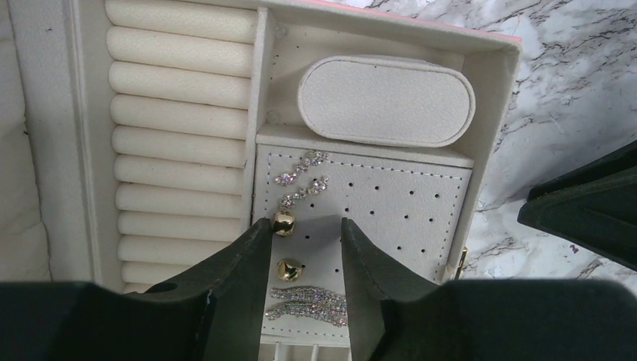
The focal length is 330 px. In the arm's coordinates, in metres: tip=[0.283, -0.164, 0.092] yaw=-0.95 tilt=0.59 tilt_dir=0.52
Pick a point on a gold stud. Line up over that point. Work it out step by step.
Gold stud: pixel (288, 267)
Going straight down, the gripper lands at: (305, 222)
Gap right in the picture ≈ -0.008 m
Gap up in the picture ≈ -0.023 m
Picture right, in the arm's axes = (cos(yaw), sin(yaw)) = (cos(-0.95), sin(-0.95)) = (0.582, -0.813)
Picture up, in the arm's axes = (-sin(yaw), cos(yaw)) = (0.813, 0.582)
Move = gap right × picture right + gap up × picture up = -0.008 × (0.582, -0.813) + (-0.023) × (0.813, 0.582) = (-0.023, -0.007) m
Goal = tip + move = (0.283, -0.164) + (-0.023, -0.007) = (0.260, -0.171) m
Length of the move = √((-0.023)² + (-0.007)²) = 0.024 m
Lined up to begin with (within 0.02 m)? 0.024 ≥ 0.02, so no
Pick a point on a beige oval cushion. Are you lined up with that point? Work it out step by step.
Beige oval cushion: pixel (383, 101)
Going straight down, the gripper lands at: (305, 222)
Gap right in the picture ≈ 0.031 m
Gap up in the picture ≈ 0.055 m
Picture right, in the arm's axes = (cos(yaw), sin(yaw)) = (cos(-0.95), sin(-0.95)) = (0.582, -0.813)
Picture up, in the arm's axes = (-sin(yaw), cos(yaw)) = (0.813, 0.582)
Move = gap right × picture right + gap up × picture up = 0.031 × (0.582, -0.813) + 0.055 × (0.813, 0.582) = (0.063, 0.007) m
Goal = tip + move = (0.283, -0.164) + (0.063, 0.007) = (0.346, -0.157) m
Length of the move = √(0.063² + 0.007²) = 0.063 m
Lined up (within 0.02 m)? 0.063 ≥ 0.02, so no
